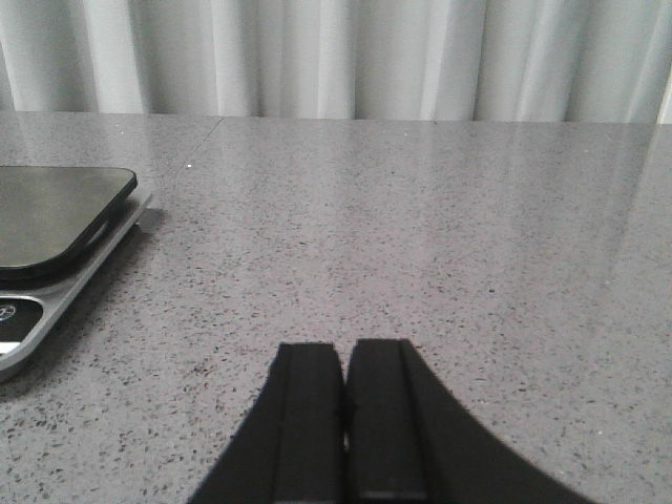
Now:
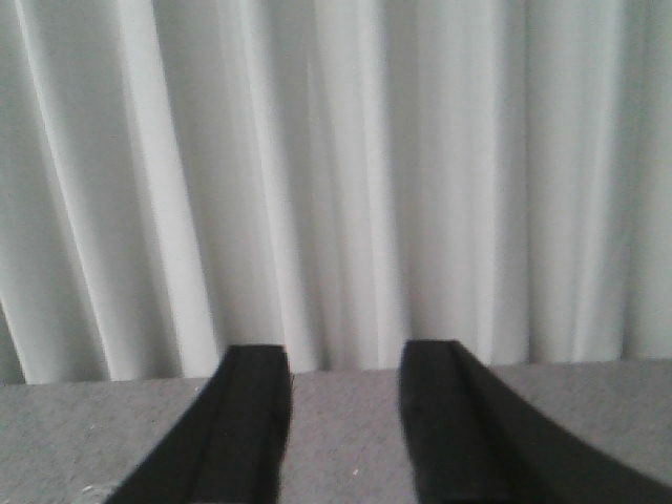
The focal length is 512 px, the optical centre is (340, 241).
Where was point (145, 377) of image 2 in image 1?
[55, 109]
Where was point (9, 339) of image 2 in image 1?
out of view
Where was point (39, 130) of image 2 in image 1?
out of view
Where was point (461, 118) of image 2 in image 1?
out of view
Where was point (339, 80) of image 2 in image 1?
out of view
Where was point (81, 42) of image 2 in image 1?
out of view
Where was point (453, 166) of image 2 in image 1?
out of view
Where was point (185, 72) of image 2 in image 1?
out of view
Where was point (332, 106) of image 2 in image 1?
out of view
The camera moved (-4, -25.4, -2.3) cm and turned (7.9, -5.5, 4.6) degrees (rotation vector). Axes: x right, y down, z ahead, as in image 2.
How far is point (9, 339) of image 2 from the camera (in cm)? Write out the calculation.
Same point in image 1: out of view, so can't triangulate
Estimated depth ~ 81.1 cm
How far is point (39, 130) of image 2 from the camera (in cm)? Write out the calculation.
Same point in image 1: out of view, so can't triangulate
Estimated depth ~ 68.8 cm
